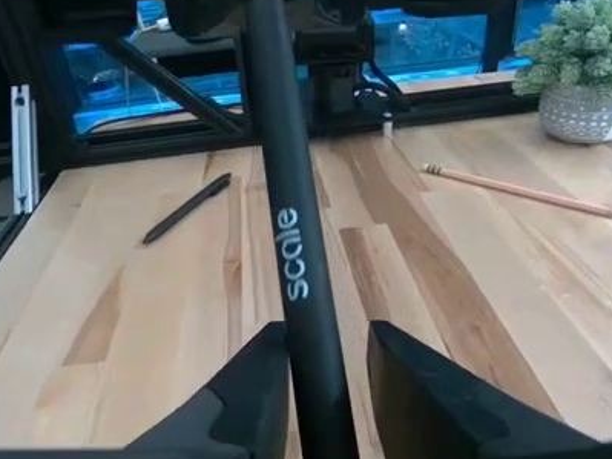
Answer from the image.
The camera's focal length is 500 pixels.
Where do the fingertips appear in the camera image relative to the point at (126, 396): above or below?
In the camera image, the fingertips are above the point at (126, 396).

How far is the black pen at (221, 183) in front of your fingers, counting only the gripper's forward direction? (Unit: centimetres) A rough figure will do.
Still 43 cm.

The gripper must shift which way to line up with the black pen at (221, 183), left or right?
Left, that's it.

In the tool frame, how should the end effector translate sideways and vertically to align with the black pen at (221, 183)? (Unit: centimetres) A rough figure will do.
Move 8 cm to the left and 6 cm down.

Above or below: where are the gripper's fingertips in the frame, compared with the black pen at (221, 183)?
The gripper's fingertips appear below the black pen at (221, 183) in the frame.

